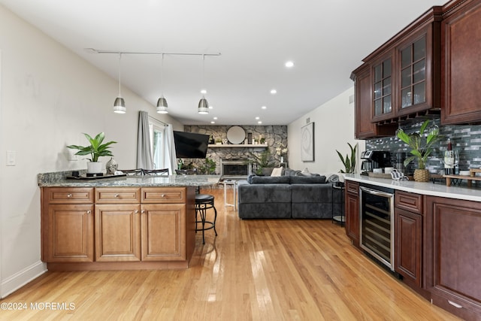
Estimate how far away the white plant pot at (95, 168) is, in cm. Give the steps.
Opposite edges: (87, 167), (102, 167)
Physical size ≈ 18.6 cm
Size in the image = 102 - 87 = 15 px
Focal length ≈ 250 px
Depth = focal length * physical size / size in the image = 250 * 18.6 / 15 = 310.0 cm
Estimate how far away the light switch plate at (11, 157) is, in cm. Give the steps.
Opposite edges: (11, 150), (11, 166)
Physical size ≈ 13.6 cm
Size in the image = 166 - 150 = 16 px
Depth = focal length * physical size / size in the image = 250 * 13.6 / 16 = 212.5 cm
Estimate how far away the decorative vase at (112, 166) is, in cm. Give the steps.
Opposite edges: (111, 156), (111, 174)
Physical size ≈ 24.1 cm
Size in the image = 174 - 156 = 18 px
Depth = focal length * physical size / size in the image = 250 * 24.1 / 18 = 334.7 cm
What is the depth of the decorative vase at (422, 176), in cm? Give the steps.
Opposite edges: (413, 175), (429, 175)
Physical size ≈ 16.8 cm
Size in the image = 429 - 413 = 16 px
Depth = focal length * physical size / size in the image = 250 * 16.8 / 16 = 262.5 cm
